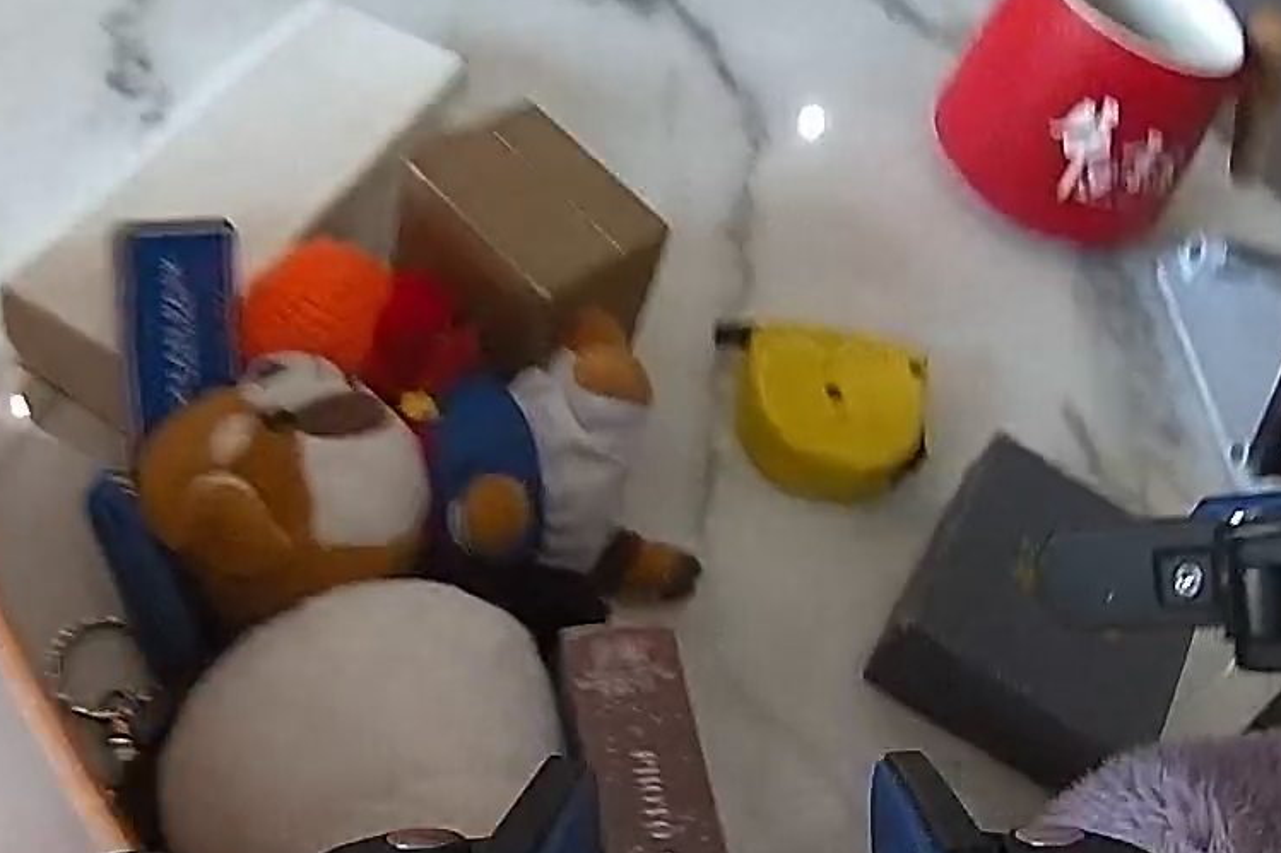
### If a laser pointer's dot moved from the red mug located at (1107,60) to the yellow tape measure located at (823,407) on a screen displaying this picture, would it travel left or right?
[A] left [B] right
A

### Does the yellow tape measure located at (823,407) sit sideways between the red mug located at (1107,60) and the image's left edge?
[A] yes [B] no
A

